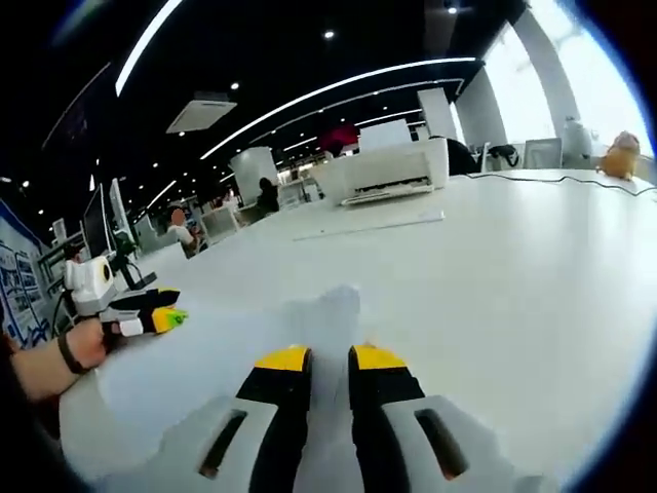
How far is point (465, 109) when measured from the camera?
385.7 cm

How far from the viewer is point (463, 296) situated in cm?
14.1

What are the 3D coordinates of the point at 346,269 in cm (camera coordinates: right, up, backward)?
(2.0, -2.3, -24.7)

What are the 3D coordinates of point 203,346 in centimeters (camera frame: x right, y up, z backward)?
(-11.8, -9.1, -16.4)

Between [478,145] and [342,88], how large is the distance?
137.10 inches

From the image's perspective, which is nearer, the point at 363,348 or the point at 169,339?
the point at 363,348

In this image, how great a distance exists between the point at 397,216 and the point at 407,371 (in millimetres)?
359

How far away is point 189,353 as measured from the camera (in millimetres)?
156

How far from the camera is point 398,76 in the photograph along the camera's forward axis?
332.9 centimetres

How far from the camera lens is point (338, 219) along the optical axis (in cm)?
51.5

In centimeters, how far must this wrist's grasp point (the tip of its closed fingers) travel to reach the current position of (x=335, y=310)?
5.0

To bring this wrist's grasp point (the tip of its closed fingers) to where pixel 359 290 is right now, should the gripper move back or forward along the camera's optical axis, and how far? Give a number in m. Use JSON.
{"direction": "forward", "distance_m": 0.070}

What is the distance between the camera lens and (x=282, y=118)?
14.626ft

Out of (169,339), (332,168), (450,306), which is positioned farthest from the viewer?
(332,168)

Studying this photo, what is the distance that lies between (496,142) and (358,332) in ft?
16.657

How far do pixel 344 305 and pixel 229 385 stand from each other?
11.4 cm

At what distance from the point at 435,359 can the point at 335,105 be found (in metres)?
5.517

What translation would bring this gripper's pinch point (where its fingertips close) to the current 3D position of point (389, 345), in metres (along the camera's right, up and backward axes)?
(0.027, -0.005, 0.004)

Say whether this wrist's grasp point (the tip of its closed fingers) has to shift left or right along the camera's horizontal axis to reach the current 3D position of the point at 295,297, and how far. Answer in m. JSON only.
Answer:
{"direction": "left", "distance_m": 0.046}

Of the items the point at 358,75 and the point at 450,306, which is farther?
the point at 358,75

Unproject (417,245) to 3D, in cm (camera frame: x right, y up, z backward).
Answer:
(10.8, 0.5, -25.1)

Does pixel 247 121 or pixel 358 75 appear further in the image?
pixel 247 121

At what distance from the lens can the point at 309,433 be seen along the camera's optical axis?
0.075 metres

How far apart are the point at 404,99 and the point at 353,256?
627.7 centimetres

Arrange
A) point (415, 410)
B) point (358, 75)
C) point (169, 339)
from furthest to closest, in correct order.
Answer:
point (358, 75), point (169, 339), point (415, 410)

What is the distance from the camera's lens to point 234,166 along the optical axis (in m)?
5.136

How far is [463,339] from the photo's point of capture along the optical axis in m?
0.105
